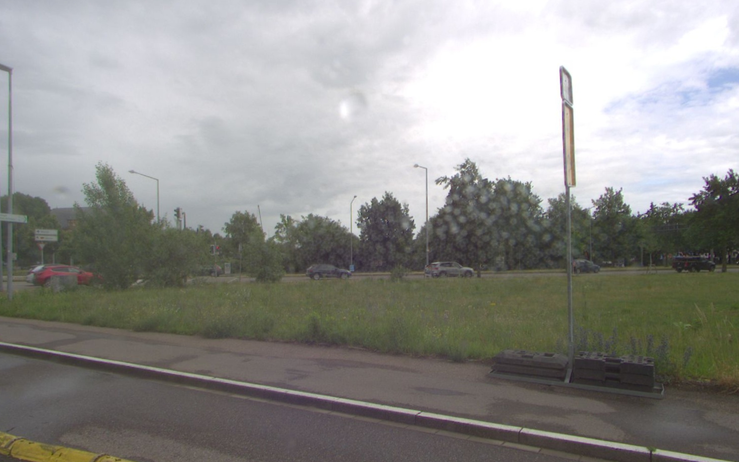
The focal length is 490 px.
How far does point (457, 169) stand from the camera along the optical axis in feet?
152

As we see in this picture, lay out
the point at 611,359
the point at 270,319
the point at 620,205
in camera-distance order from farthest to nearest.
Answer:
1. the point at 620,205
2. the point at 270,319
3. the point at 611,359

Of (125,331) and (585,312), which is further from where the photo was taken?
(585,312)

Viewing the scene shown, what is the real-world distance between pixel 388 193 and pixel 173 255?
45923mm

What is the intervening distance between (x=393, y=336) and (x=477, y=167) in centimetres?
4030

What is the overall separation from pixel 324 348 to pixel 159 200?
153ft

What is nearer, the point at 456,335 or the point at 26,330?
the point at 456,335

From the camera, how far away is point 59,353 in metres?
8.24

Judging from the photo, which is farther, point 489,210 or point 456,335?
point 489,210

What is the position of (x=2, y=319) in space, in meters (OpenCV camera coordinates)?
(-9.85, 2.28, 13.03)

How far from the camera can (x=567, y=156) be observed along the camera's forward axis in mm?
5534

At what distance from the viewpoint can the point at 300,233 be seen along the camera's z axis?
64.5m

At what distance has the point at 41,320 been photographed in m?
12.6

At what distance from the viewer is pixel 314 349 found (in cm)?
798

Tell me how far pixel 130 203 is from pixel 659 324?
23.5m

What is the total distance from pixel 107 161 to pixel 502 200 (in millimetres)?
31489

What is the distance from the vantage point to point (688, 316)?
504 inches

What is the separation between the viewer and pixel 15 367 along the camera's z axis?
7554 mm

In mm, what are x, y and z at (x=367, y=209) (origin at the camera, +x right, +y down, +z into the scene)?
(-315, -2963, 70840)

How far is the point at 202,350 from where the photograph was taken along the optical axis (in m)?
8.16

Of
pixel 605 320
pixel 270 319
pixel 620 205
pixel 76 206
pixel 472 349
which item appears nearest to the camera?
pixel 472 349

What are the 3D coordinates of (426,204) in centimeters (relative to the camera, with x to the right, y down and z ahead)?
(500, -225, 4364)

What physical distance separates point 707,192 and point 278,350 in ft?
199
